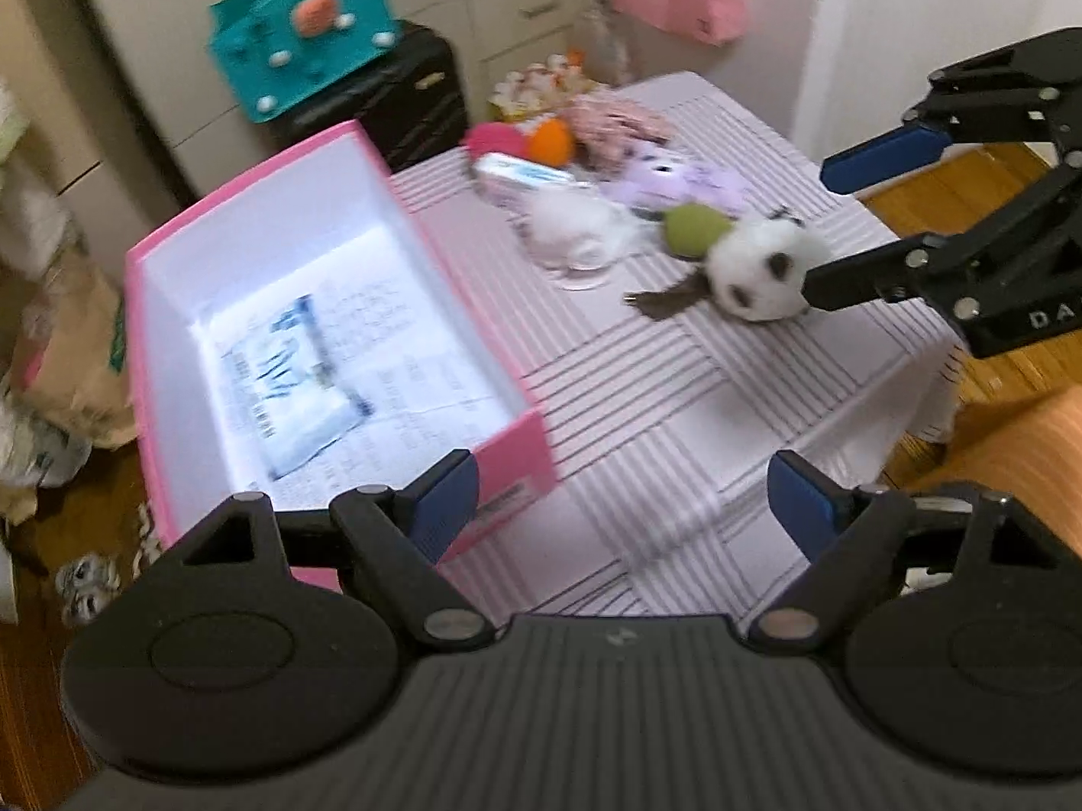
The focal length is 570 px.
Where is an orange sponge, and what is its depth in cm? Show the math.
Pixel: (553, 146)
Endpoints: (529, 135), (575, 148)
Size in pixels = √((575 - 529)² + (148 - 135)²) = 48 px
Actual size ≈ 4.0 cm
Distance = focal length · actual size / size in pixels = 570 · 4.0 / 48 = 47.5 cm
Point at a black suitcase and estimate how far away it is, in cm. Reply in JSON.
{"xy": [405, 98], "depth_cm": 87.5}
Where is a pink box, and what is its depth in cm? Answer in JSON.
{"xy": [315, 221], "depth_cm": 39.6}
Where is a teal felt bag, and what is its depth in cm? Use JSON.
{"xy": [307, 25], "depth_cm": 66.9}
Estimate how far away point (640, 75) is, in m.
1.27
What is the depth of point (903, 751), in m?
0.04
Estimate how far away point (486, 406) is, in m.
0.35
